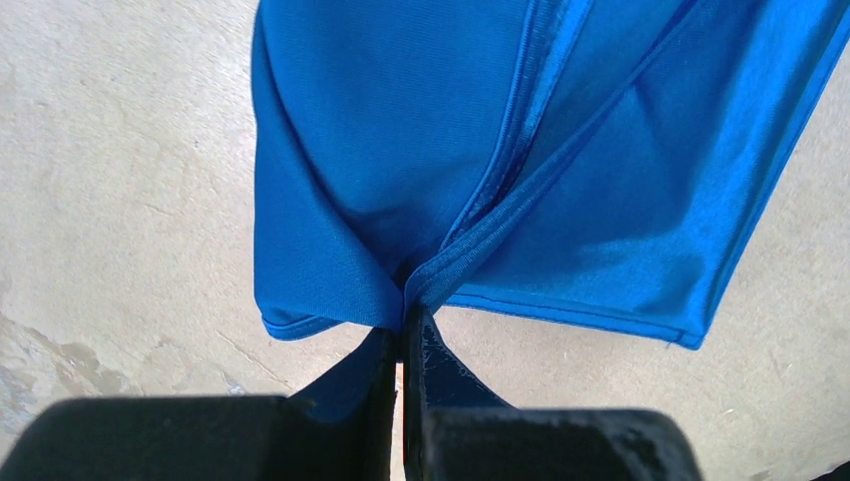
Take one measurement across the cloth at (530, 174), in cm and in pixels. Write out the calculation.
Physical span: about 16.1 cm
Edges: (256, 174), (779, 174)
Span in pixels = 779 - 256 = 523 px
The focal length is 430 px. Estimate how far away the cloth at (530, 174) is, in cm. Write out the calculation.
Distance = focal length * physical span / span in pixels = 430 * 16.1 / 523 = 13.2 cm
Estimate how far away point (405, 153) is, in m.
0.121
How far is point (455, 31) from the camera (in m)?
0.114
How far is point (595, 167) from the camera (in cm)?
13.2
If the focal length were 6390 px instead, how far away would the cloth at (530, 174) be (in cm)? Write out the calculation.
Distance = focal length * physical span / span in pixels = 6390 * 16.1 / 523 = 196.7 cm
